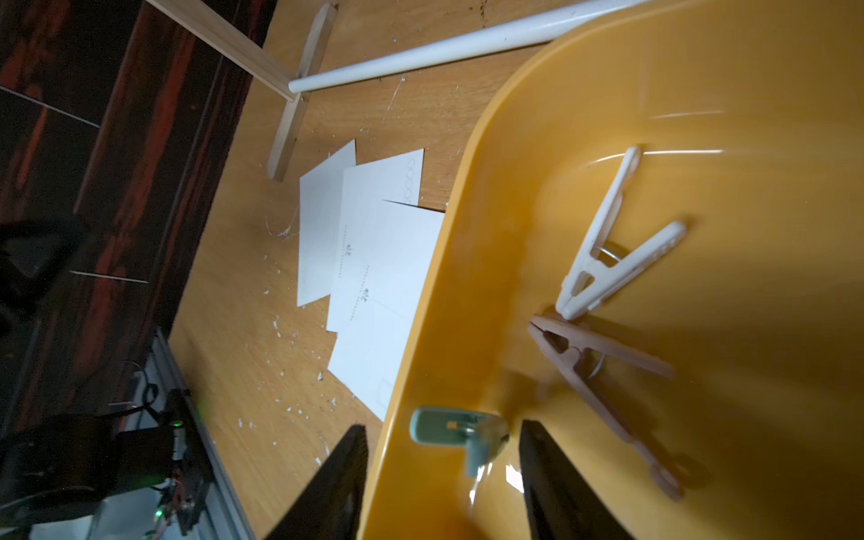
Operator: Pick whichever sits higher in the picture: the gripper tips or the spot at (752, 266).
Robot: The spot at (752, 266)
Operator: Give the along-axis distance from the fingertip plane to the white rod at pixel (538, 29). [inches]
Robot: 6.4
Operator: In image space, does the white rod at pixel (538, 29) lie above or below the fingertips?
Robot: Above
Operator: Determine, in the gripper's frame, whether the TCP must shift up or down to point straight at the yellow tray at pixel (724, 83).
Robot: up
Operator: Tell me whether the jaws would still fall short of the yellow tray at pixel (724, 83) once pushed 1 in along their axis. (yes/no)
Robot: Yes
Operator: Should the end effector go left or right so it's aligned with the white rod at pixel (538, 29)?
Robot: right
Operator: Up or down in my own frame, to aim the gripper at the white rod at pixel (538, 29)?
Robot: up
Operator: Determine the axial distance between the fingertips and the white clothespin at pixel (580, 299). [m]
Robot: 0.056
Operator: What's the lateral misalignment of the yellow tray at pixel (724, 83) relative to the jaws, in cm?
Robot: right 10.2
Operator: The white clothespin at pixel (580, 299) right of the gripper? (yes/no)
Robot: Yes
